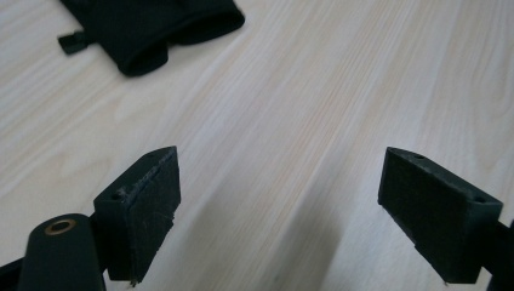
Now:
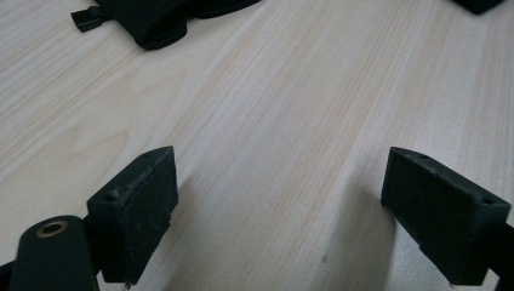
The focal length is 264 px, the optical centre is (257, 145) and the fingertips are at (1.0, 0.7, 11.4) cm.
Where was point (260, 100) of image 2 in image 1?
[238, 123]
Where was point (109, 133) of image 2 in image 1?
[93, 160]
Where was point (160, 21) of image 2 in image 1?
[143, 50]
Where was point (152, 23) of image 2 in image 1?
[137, 53]
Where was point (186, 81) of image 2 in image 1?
[165, 110]
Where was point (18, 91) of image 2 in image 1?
[7, 115]
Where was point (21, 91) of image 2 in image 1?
[9, 115]
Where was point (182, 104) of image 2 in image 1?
[161, 133]
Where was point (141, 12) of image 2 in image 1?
[126, 42]
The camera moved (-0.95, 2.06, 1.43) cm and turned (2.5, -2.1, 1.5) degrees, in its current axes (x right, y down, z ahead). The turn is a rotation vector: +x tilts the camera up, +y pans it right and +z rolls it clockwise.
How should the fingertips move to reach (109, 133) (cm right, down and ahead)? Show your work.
In image 1: (93, 160)
Lens distortion: small
Without the rotation = (93, 160) rotated by (-2.5, 2.1, -1.5) degrees = (106, 175)
Disparity in y = 175 - 133 = 42 px
Pixels from centre = 175 - 145 = 30 px
Depth = (focal length * move down - pixels from centre * move ahead) / disparity = (264 * 2.06 - 30 * 1.43) / 42 = (543.84 - 42.9) / 42 = 500.94 / 42 = 11.9 cm
Right of the camera = (x - centre x) * depth / focal length = (109 - 257) * 11.9 / 264 = -6.7 cm
Down from the camera = (y - centre y) * depth / focal length = (133 - 145) * 11.9 / 264 = -0.5 cm
Offset = (right, down, depth) - fingertips = (-6.7, -0.5, 11.9) - (1.0, 0.7, 11.4) = (-7.7, -1.2, 0.5) cm
If I closed now, would that point be between the fingertips? no
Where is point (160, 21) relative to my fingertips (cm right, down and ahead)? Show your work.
In image 1: (143, 50)
Lens distortion: small
Without the rotation = (143, 50) rotated by (-2.5, 2.1, -1.5) degrees = (154, 67)
Disparity in y = 67 - 21 = 46 px
Pixels from centre = 67 - 145 = -78 px
Depth = (focal length * move down - pixels from centre * move ahead) / disparity = (264 * 2.06 - (-78) * 1.43) / 46 = (543.84 - (-111.54)) / 46 = 655.38 / 46 = 14.2 cm
Right of the camera = (x - centre x) * depth / focal length = (160 - 257) * 14.2 / 264 = -5.2 cm
Down from the camera = (y - centre y) * depth / focal length = (21 - 145) * 14.2 / 264 = -6.7 cm
Offset = (right, down, depth) - fingertips = (-5.2, -6.7, 14.2) - (1.0, 0.7, 11.4) = (-6.2, -7.4, 2.8) cm
If I closed now, would that point be between the fingertips? no
